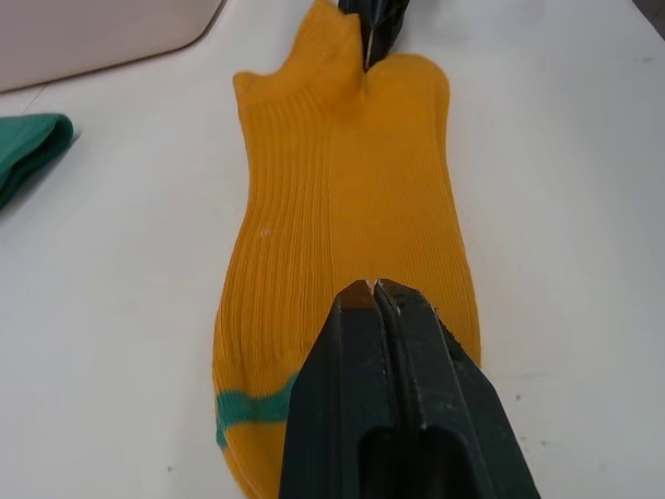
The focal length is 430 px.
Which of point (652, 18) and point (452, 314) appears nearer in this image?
point (452, 314)

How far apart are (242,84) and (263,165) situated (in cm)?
5.7

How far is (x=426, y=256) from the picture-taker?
0.395 ft

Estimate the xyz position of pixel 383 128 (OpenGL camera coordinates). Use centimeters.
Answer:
(1.9, 4.6, -16.6)

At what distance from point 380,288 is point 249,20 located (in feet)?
0.921

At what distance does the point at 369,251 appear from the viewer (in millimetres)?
125

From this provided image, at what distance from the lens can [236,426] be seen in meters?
0.098

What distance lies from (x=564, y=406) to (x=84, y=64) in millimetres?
359

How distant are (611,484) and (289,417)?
0.243 ft

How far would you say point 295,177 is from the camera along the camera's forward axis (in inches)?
6.12

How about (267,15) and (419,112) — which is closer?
(419,112)

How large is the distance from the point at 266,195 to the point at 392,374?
9.9 centimetres

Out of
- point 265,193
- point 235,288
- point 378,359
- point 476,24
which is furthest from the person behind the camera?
point 476,24

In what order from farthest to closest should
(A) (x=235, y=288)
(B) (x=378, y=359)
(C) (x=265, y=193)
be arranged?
(C) (x=265, y=193), (A) (x=235, y=288), (B) (x=378, y=359)

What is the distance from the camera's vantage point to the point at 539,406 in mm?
101

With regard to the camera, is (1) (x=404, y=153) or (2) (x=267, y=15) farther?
(2) (x=267, y=15)

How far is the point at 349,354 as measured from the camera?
2.59 inches

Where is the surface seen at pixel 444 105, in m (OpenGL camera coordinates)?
(0.045, 0.058, -0.175)

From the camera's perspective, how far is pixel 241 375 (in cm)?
10.4

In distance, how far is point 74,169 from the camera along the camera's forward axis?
23.7 centimetres

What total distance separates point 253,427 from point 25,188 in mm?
221

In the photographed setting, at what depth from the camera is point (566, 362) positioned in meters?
0.106

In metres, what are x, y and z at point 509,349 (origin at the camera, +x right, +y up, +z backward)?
(0.045, -0.025, -0.110)
